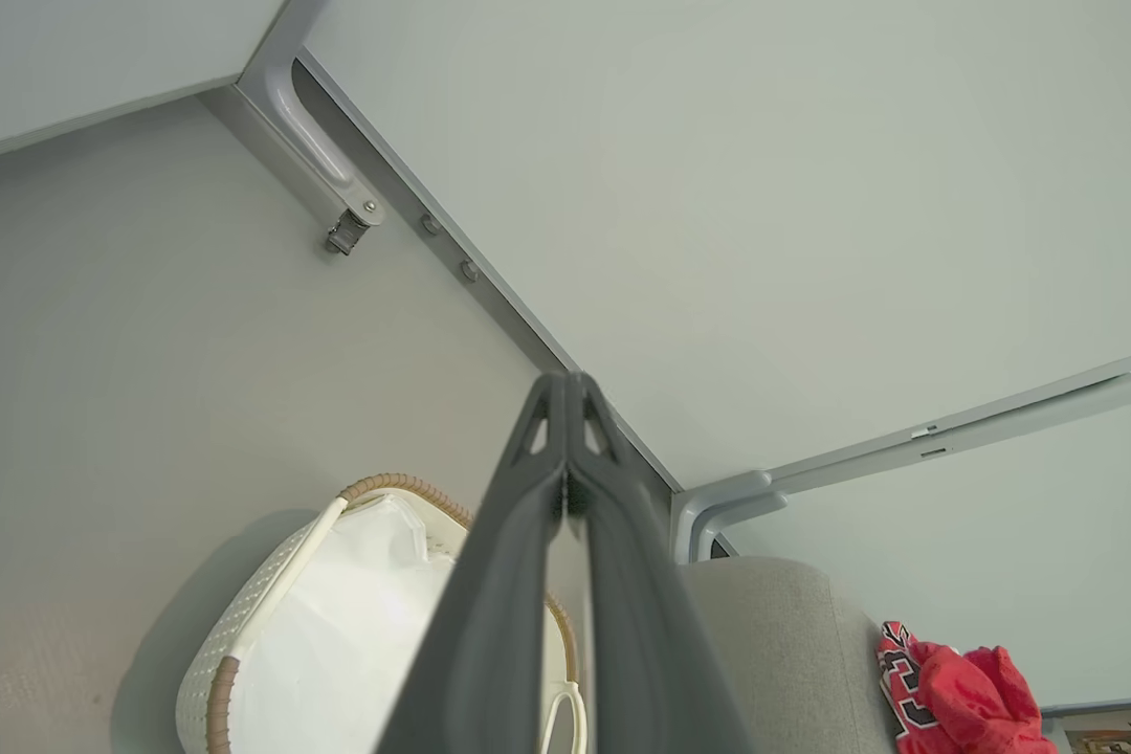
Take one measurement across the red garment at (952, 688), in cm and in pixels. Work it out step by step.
True span ≈ 14.2 cm
Edge pixels: (882, 688), (1027, 688)
Span in the image = 1027 − 882 = 145 px
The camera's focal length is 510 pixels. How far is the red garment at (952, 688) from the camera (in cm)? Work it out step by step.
Distance = focal length × true span / span in the image = 510 × 14.2 / 145 = 49.9 cm
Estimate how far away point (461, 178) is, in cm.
70.6
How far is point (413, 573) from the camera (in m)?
0.467
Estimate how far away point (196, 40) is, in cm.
43.0
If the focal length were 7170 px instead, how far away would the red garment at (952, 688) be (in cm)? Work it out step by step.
Distance = focal length × true span / span in the image = 7170 × 14.2 / 145 = 702.2 cm
